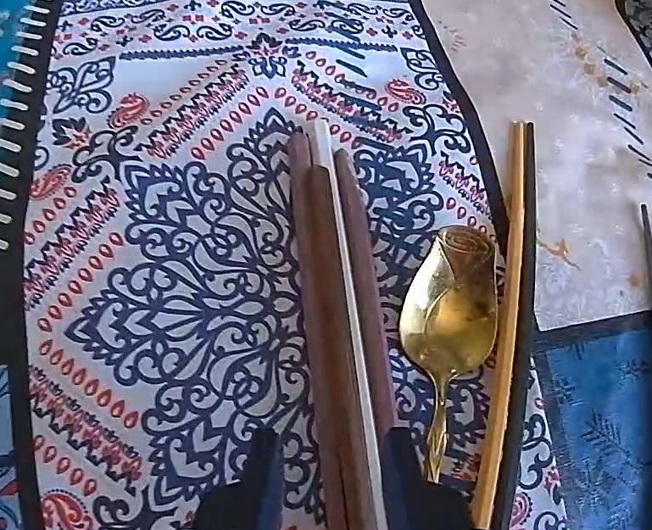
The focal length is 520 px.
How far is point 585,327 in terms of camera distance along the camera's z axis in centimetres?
18.2

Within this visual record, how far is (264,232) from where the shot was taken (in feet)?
0.559

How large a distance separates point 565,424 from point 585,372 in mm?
22

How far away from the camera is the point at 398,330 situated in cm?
16.5

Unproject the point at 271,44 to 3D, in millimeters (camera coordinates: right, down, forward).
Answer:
(-22, -92, 202)

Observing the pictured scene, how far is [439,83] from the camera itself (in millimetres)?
212

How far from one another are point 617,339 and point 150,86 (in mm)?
208

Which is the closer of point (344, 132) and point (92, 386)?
point (92, 386)

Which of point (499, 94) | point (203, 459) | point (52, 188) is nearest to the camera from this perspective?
point (203, 459)

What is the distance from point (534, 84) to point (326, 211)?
132mm

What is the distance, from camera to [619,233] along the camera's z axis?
20.4 centimetres

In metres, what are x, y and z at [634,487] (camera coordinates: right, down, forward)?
(0.118, 0.082, 0.160)

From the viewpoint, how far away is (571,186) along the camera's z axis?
206mm

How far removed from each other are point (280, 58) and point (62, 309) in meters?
0.126

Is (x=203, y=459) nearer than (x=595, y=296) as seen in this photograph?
Yes

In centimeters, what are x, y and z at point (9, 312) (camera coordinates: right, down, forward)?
(-10.1, 1.3, 14.3)

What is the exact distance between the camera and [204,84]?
187 mm

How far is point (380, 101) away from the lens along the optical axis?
20.1 cm

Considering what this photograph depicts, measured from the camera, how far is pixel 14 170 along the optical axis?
0.528 ft

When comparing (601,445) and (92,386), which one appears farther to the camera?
(601,445)

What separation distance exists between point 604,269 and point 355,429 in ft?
0.414

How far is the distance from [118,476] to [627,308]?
19.9cm

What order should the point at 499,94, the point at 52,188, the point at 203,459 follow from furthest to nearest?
the point at 499,94
the point at 52,188
the point at 203,459
